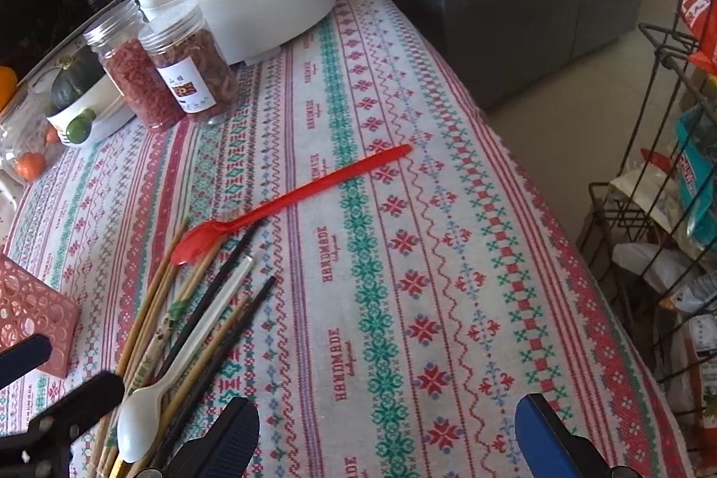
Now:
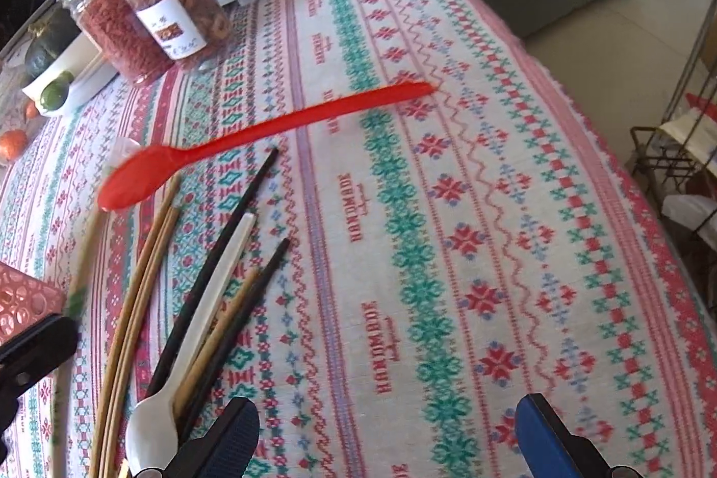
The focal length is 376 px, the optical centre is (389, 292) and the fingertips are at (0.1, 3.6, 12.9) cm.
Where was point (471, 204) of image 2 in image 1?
[420, 254]
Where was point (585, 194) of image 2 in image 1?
[516, 245]
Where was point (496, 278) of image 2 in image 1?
[435, 313]
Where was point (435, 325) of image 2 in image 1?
[384, 349]
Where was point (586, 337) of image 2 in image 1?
[506, 361]
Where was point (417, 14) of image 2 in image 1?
[395, 86]
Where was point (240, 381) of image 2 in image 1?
[228, 387]
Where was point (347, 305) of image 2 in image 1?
[316, 331]
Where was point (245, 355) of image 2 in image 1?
[234, 367]
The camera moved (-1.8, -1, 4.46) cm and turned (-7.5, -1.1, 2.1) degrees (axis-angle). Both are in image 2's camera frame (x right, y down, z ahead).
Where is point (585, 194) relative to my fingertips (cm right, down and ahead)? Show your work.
Same point in image 1: (516, 245)
Lens distortion: too large to triangulate
Depth by eye: about 16.2 cm
Right of the camera: about 9.6 cm
Down from the camera: about -4.8 cm
Offset = (right, down, depth) - fingertips = (9.6, -4.8, 16.2) - (0.1, 3.6, 12.9) = (9.5, -8.4, 3.3) cm
Between the fingers? no
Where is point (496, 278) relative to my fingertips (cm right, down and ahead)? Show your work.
Same point in image 1: (435, 313)
Lens distortion: small
Without the rotation = (435, 313) rotated by (7.5, 1.1, -2.1) degrees = (442, 262)
Shift in x = 442 - 496 = -54 px
Pixels from centre = 442 - 389 = 53 px
Depth = (focal length * move right - pixels from centre * move ahead) / shift = (376 * (-1.8) - 53 * 4.46) / (-54) = (-676.8 - 236.38) / (-54) = -913.18 / (-54) = 16.9 cm
Right of the camera = (x - centre x) * depth / focal length = (496 - 389) * 16.9 / 376 = 4.8 cm
Down from the camera = (y - centre y) * depth / focal length = (278 - 292) * 16.9 / 376 = -0.6 cm
Offset = (right, down, depth) - fingertips = (4.8, -0.6, 16.9) - (0.1, 3.6, 12.9) = (4.7, -4.2, 4.0) cm
Between the fingers? no
